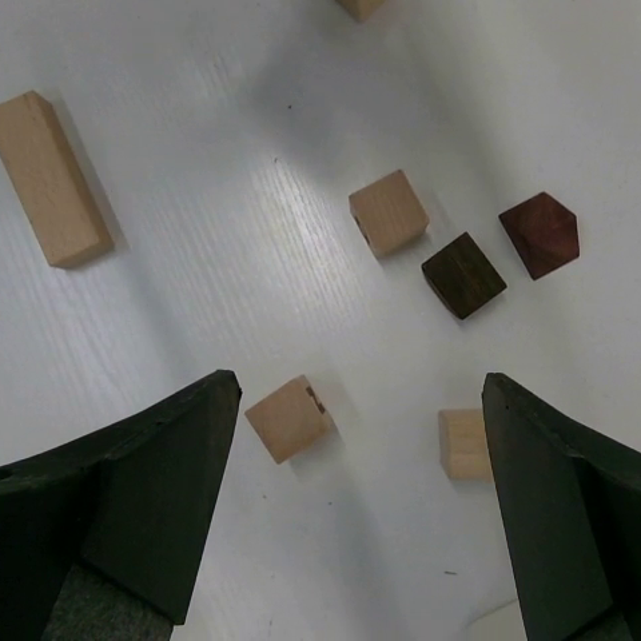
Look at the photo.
Input: Tell me how wide the tan cube at (391, 219) is.
Output: Probably around 1.2 inches.
Input: Quick check: the dark brown rounded block at (541, 226) wider than 0.7 inches?
Output: yes
Input: Kindly provide the distance between the beige cube at (466, 461) and the tan cube at (391, 219).
Output: I'd say 4.8 inches.
